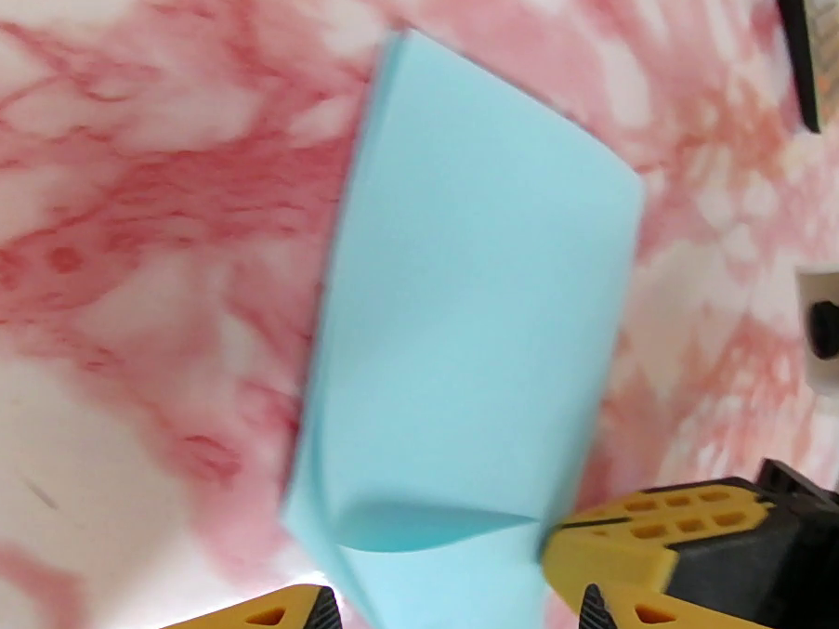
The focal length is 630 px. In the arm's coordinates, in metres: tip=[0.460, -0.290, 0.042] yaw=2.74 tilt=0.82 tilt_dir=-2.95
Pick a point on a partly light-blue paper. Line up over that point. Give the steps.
Partly light-blue paper: pixel (470, 314)
Spot straight below the gripper: (301, 525)
Offset right in the picture ≈ 0.046 m
Offset up in the picture ≈ 0.040 m
Picture right, in the arm's axes = (cos(yaw), sin(yaw)) = (cos(2.74), sin(2.74)) = (-0.920, 0.391)
Picture up, in the arm's axes = (-sin(yaw), cos(yaw)) = (-0.391, -0.920)
Move = offset right · picture right + offset up · picture up = 0.046 · (-0.920, 0.391) + 0.040 · (-0.391, -0.920) = (-0.058, -0.019) m
New position = tip + move = (0.460, -0.290) + (-0.058, -0.019) = (0.402, -0.309) m
Distance to move = √((-0.058)² + (-0.019)²) = 0.061 m
Lined up already (within 0.02 m)? 0.061 ≥ 0.02, so no
